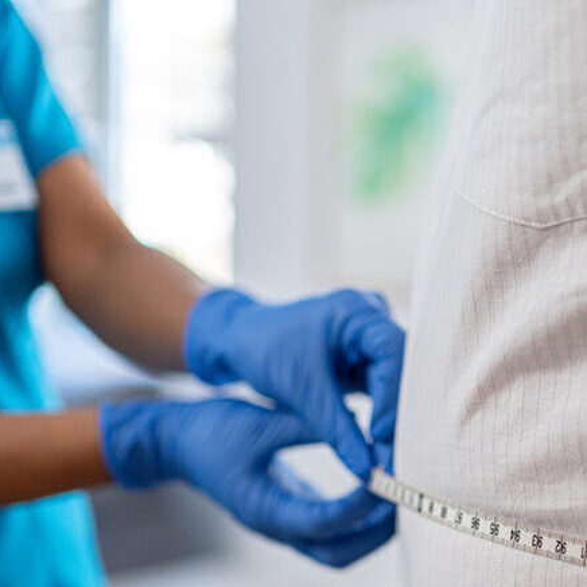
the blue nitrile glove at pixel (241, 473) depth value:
89.5 centimetres
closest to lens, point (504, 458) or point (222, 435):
Point (504, 458)
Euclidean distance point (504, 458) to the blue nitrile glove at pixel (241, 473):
24.7 centimetres
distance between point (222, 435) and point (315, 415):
5.5 centimetres
